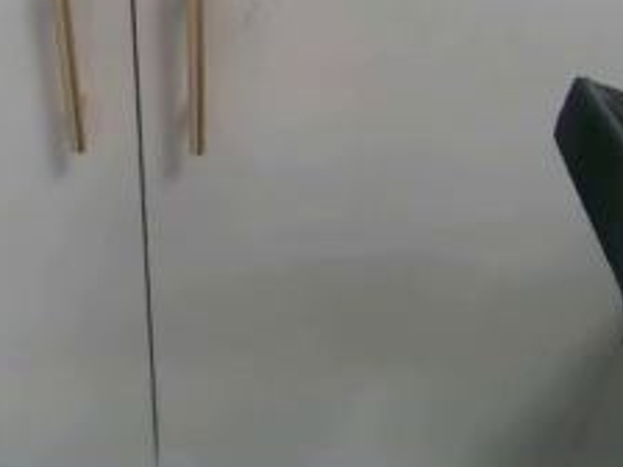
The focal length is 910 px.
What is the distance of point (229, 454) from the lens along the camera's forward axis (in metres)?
0.943

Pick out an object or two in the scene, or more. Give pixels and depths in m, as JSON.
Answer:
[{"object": "cabinet doors", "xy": [123, 145], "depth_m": 0.633}]

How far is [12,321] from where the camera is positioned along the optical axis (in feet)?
2.496

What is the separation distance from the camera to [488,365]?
0.863 metres

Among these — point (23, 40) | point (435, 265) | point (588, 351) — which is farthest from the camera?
point (588, 351)

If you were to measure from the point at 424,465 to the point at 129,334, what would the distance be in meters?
0.361

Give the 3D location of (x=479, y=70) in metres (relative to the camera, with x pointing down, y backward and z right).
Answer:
(-0.108, -0.617, 0.107)

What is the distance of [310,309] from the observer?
0.785 m

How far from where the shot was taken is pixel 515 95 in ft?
2.088

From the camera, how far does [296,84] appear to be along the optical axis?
61.0cm

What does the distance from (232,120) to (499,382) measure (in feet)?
1.310

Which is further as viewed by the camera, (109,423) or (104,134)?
(109,423)

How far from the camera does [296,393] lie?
87.3 centimetres

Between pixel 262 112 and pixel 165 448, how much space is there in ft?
1.453

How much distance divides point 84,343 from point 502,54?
16.87 inches

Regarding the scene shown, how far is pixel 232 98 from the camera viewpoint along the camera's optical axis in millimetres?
612

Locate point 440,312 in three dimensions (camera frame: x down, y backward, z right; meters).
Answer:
(0.065, -0.802, 0.103)

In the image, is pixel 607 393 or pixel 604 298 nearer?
pixel 604 298
